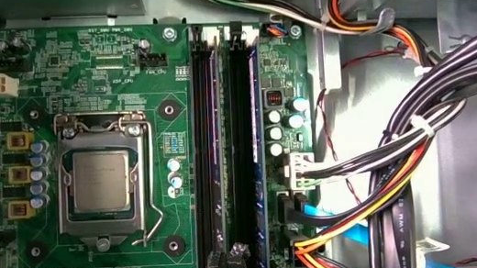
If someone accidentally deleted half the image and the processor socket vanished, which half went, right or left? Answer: left
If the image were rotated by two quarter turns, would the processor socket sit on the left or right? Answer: right
